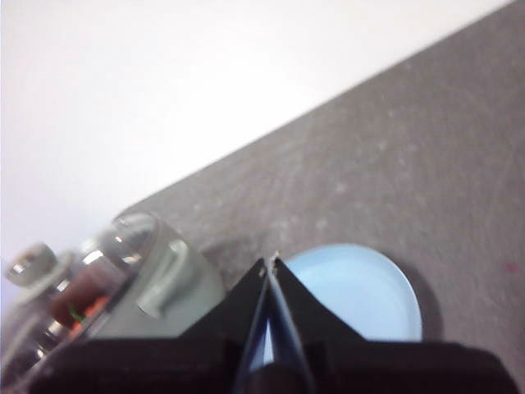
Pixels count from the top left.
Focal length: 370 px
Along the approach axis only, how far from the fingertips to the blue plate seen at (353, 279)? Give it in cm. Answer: 19.2 centimetres
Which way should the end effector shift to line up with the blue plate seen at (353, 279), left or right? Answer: right
